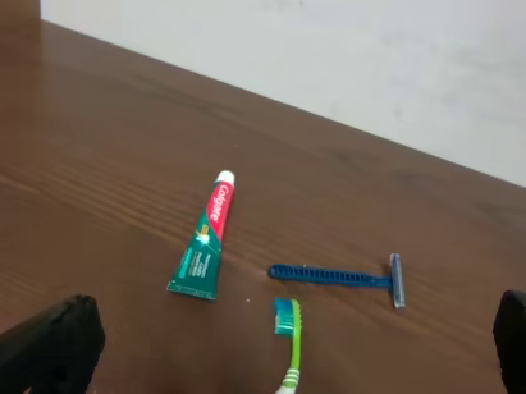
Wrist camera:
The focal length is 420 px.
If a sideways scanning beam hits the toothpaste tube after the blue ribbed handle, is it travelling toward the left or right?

Left

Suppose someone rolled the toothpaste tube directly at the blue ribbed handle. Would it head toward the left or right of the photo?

Right

